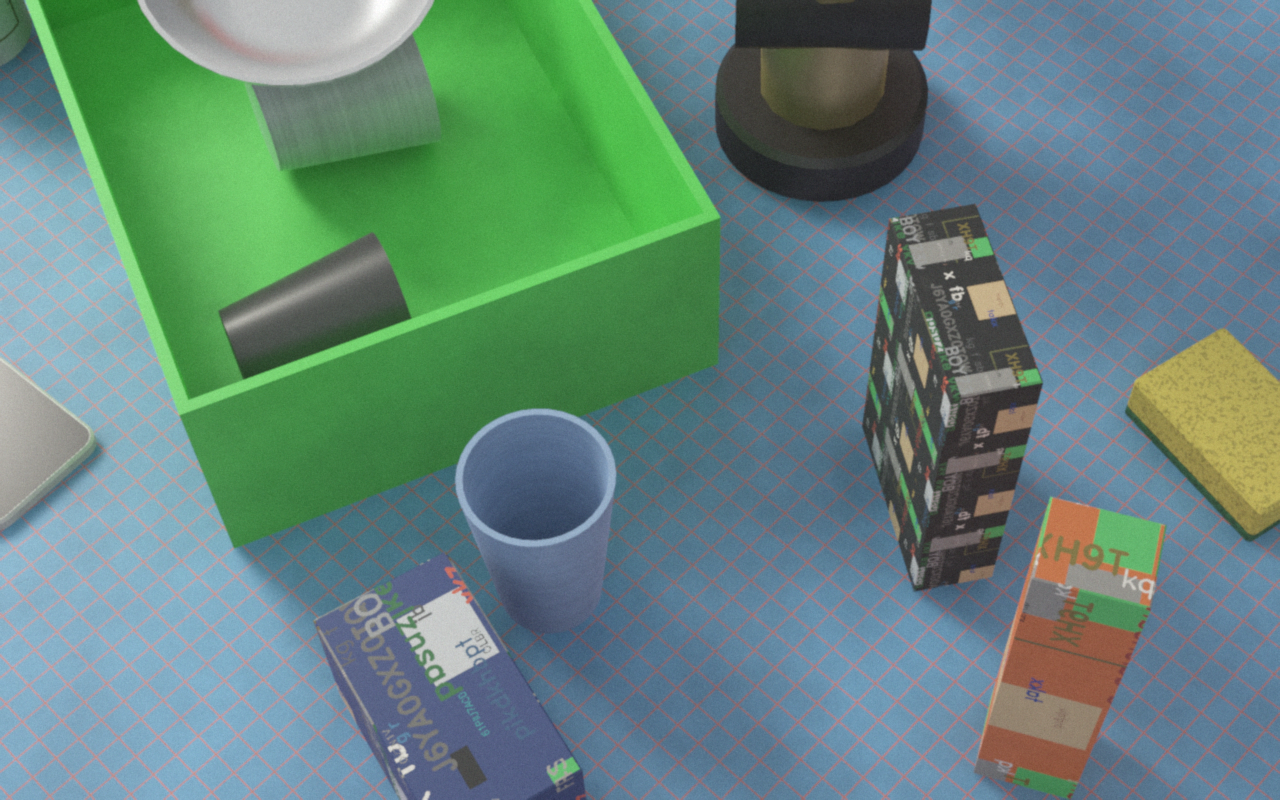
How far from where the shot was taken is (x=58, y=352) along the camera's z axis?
101.8cm

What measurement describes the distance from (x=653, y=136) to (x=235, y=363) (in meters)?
0.250

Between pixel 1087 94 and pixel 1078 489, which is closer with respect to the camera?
pixel 1078 489

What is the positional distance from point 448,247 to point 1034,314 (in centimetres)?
31.1

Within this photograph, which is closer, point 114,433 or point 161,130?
point 114,433

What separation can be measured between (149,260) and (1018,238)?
0.465 meters

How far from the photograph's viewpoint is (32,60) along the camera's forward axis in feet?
3.716

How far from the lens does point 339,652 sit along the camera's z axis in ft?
2.738

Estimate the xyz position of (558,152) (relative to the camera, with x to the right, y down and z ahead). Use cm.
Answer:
(-4.5, -13.7, 108.1)

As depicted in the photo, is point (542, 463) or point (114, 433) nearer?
point (542, 463)

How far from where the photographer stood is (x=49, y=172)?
3.563 feet

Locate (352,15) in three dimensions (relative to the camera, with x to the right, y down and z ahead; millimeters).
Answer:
(-151, -202, 1029)

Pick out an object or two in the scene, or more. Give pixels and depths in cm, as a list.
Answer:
- cup [350, 113]: 102.3 cm
- box [947, 395]: 79.5 cm

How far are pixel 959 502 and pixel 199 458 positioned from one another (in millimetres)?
341

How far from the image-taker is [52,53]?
0.971 meters

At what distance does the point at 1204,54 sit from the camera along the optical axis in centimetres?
111.2

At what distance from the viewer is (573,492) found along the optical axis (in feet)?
2.971

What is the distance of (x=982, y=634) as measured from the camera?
0.916 meters
